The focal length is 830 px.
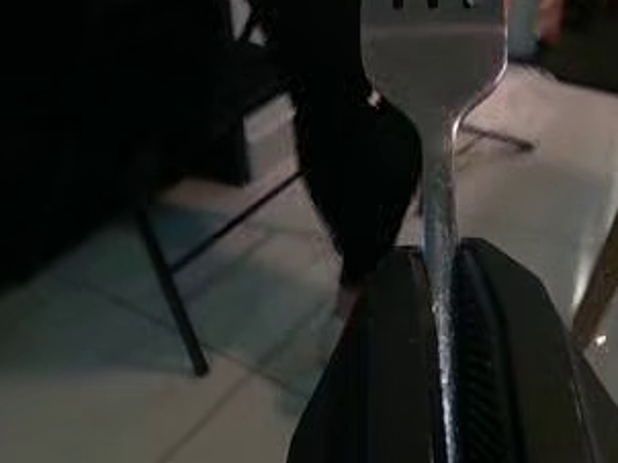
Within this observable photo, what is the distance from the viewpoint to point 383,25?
0.417ft

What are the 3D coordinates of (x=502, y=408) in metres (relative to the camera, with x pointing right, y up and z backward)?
(0.017, -0.016, -0.075)

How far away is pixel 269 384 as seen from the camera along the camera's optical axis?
1.183 meters

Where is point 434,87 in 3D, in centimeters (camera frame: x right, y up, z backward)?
(1.9, 2.1, -12.1)

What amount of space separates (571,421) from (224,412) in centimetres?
110.3

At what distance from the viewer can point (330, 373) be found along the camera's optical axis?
84 mm

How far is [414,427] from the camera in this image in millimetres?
72

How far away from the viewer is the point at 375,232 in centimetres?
107.1

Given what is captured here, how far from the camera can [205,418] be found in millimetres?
1136

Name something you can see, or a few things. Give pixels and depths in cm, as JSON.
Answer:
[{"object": "fork", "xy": [434, 52], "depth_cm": 12.3}]

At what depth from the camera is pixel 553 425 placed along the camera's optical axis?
7.3 centimetres

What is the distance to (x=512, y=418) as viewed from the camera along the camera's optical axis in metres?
0.073
